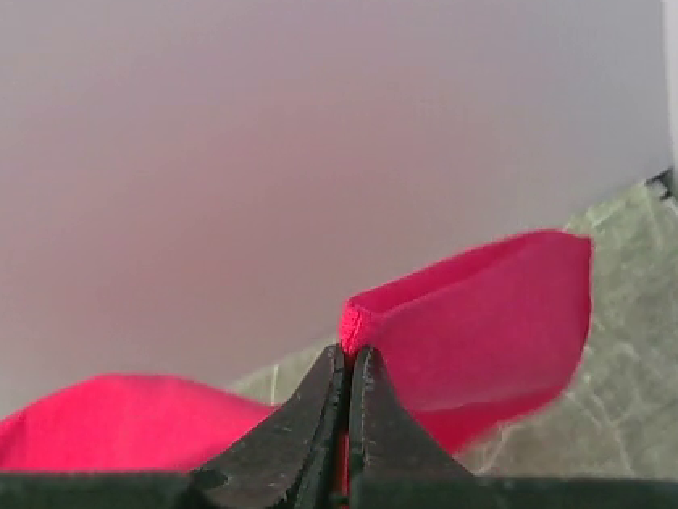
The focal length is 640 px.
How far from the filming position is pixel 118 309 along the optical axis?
644mm

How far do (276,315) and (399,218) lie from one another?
181mm

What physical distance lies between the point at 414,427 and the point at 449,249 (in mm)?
620

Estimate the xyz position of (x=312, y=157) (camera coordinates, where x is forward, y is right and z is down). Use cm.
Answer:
(56.4, -2.3, -8.4)

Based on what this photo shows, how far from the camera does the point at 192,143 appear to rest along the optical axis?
20.58 inches

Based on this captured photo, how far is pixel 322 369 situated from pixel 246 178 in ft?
1.487

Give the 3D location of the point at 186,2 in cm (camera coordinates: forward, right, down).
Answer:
(43.9, -10.2, -16.9)

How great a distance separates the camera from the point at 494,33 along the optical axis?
20.19 inches

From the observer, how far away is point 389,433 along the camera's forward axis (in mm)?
91

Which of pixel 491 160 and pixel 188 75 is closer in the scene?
pixel 188 75

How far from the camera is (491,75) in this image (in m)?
0.544

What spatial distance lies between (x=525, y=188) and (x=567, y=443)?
10.27 inches

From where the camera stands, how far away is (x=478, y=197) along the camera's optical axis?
2.144ft

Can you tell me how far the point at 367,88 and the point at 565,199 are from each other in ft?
0.949

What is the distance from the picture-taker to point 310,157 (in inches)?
22.17

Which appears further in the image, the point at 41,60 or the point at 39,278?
the point at 39,278

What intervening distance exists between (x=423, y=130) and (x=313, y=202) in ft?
0.401

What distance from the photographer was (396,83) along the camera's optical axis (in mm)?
527

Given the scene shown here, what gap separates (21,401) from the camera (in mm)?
714

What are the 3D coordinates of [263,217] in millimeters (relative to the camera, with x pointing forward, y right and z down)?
(602, -69, -34)

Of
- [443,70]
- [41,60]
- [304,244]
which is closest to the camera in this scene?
[41,60]

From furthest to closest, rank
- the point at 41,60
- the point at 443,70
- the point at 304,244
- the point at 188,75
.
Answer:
the point at 304,244 > the point at 443,70 > the point at 188,75 > the point at 41,60

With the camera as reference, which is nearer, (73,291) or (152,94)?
(152,94)
